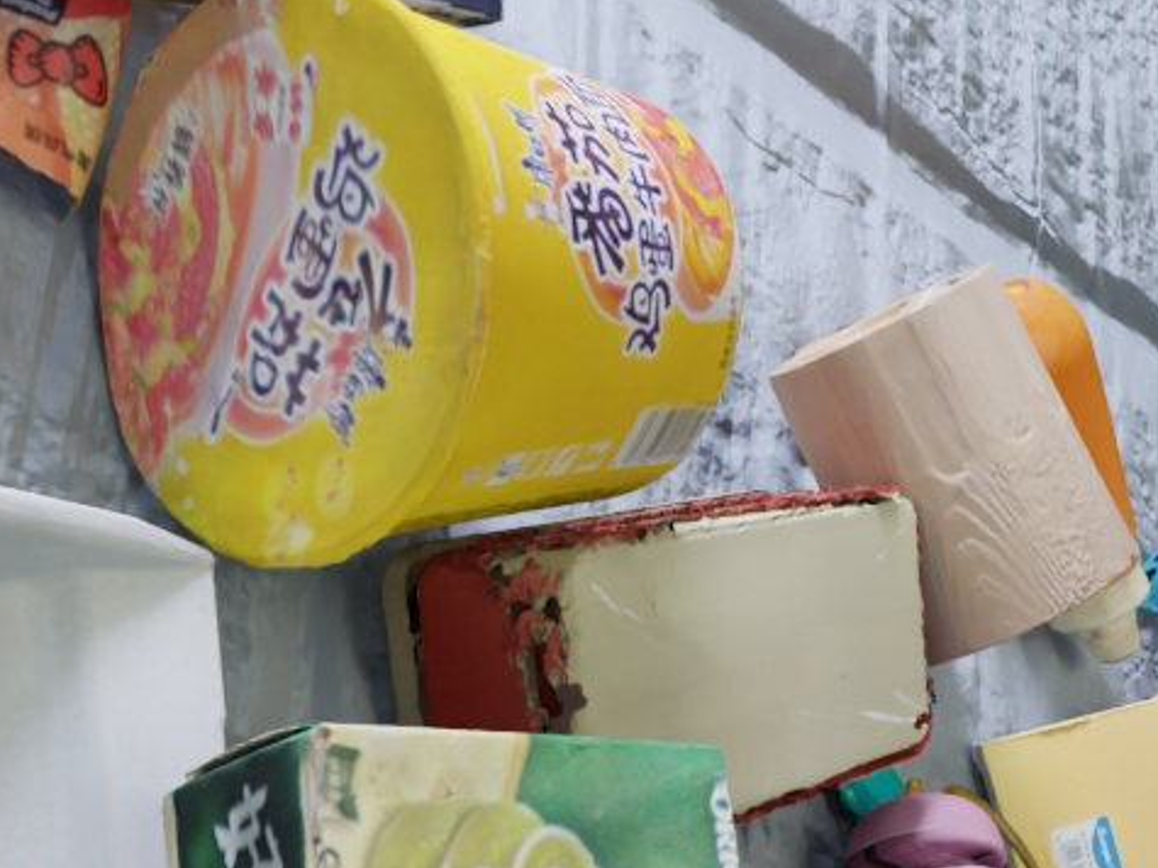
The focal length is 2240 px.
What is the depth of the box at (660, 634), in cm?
62.3
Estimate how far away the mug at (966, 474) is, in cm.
72.8
